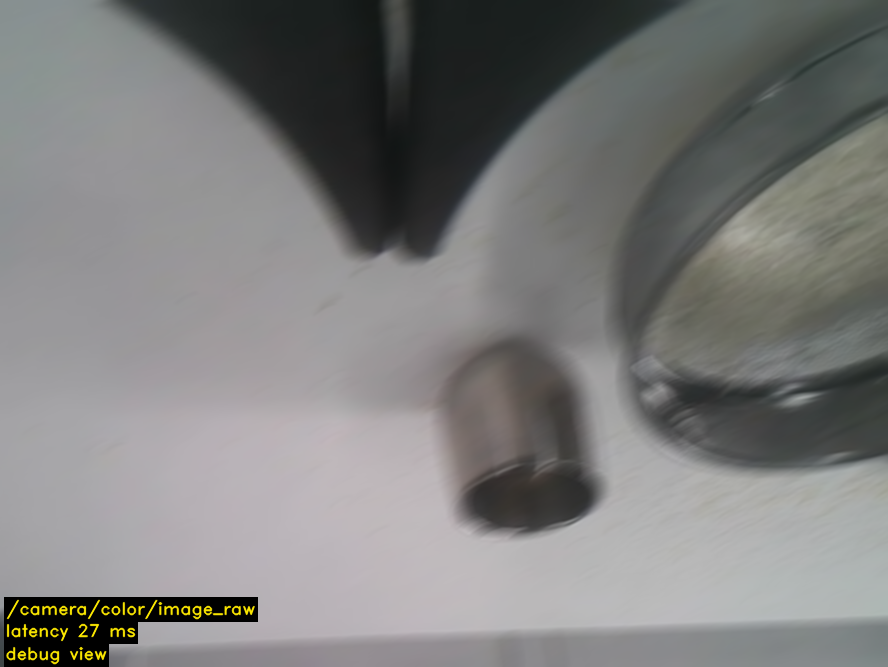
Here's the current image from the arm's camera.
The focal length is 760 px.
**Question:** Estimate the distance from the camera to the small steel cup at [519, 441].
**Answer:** approx. 351 millimeters

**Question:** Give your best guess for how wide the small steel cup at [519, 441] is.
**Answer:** approx. 73 millimeters

